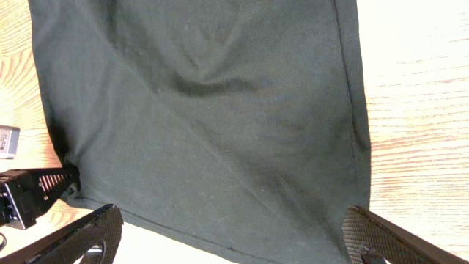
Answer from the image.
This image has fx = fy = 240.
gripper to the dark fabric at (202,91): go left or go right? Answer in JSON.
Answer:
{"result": "left"}
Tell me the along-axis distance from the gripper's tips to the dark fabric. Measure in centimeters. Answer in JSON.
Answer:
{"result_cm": 18.8}
